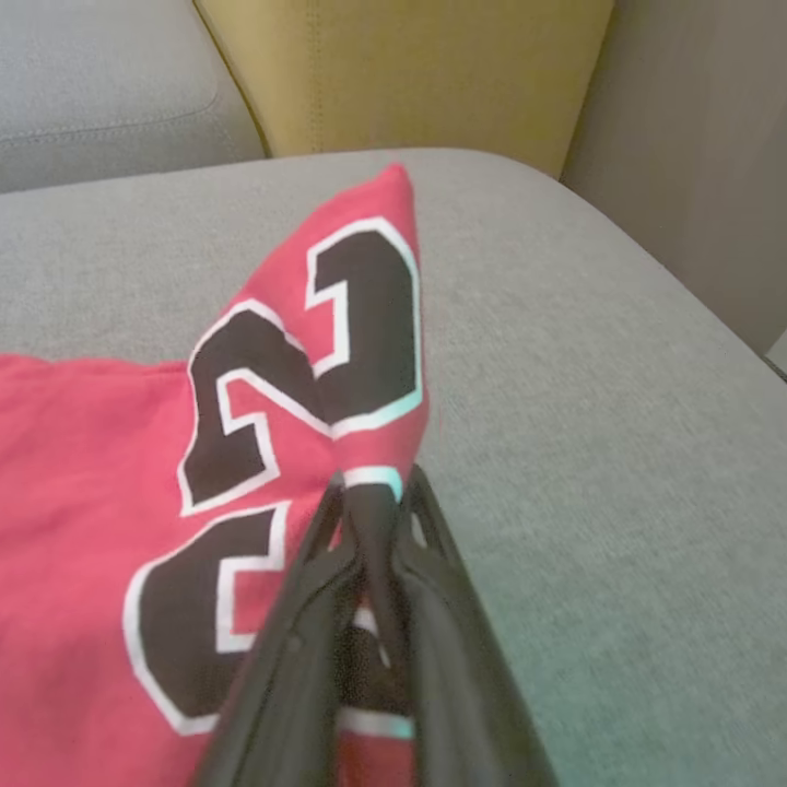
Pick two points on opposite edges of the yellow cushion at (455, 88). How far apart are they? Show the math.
Real size ≈ 34.0 cm
Opposite edges: (241, 88), (586, 88)
Size in the image = 586 - 241 = 345 px
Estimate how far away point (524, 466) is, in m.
0.198
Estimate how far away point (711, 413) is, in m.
0.223
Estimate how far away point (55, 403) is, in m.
0.148
